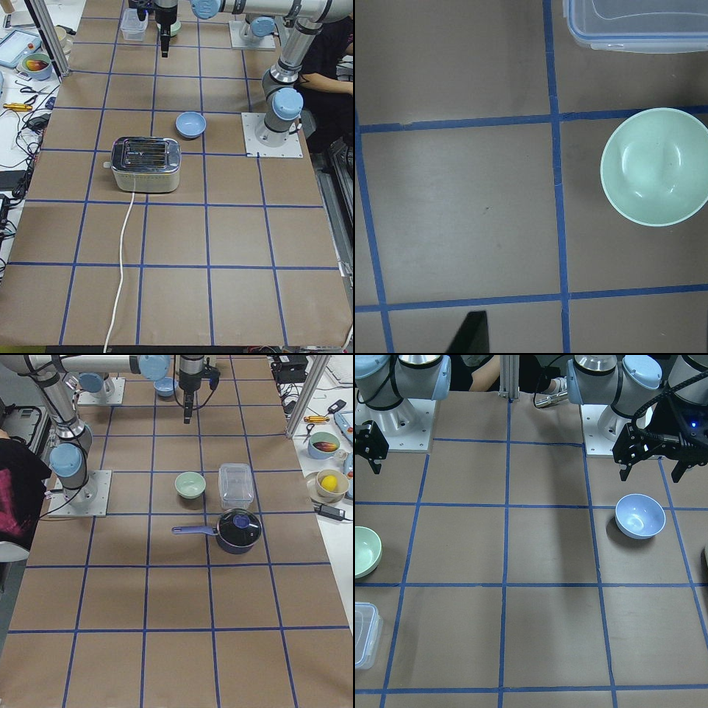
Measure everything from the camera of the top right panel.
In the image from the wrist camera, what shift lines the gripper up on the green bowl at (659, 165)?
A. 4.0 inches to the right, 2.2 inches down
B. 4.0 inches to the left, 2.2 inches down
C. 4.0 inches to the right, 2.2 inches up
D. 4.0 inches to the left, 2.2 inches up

C

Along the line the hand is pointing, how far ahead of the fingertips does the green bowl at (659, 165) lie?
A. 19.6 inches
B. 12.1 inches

B

